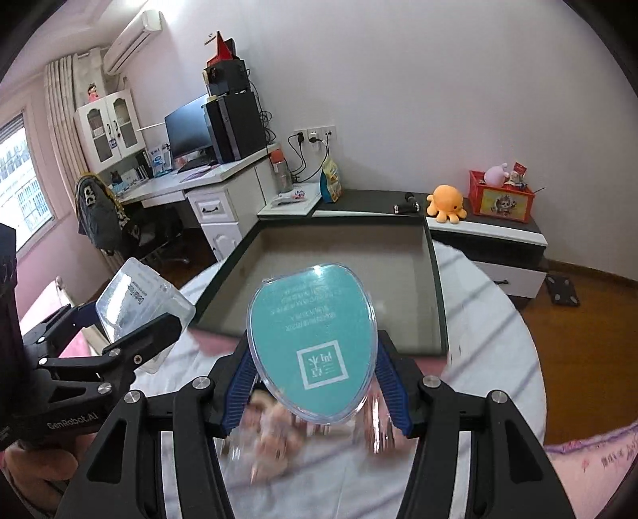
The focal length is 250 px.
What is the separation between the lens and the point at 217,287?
31.3 centimetres

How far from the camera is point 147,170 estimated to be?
6.151ft

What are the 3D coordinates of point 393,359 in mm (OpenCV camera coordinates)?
(28, 38, 85)

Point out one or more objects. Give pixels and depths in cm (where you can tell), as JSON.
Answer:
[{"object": "teal oval clear-cased box", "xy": [313, 344]}, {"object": "round table", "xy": [499, 340], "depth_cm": 21.6}]

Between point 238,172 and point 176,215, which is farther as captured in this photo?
point 176,215

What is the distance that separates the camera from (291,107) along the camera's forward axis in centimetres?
121.8

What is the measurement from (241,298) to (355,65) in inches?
49.13

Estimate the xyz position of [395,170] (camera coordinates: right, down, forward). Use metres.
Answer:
(0.421, -0.490, 1.251)

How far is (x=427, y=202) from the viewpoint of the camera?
3.708ft

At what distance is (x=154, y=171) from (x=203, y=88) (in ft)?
3.202

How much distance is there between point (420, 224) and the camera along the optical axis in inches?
13.91

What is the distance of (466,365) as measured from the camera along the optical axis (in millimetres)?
207

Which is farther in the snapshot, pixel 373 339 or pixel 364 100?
pixel 364 100

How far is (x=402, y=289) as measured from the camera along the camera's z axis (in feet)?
1.020

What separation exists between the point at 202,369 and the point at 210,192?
102.5 centimetres

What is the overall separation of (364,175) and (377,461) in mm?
1365

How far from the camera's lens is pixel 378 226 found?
0.374 meters

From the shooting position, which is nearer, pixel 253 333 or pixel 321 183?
pixel 253 333
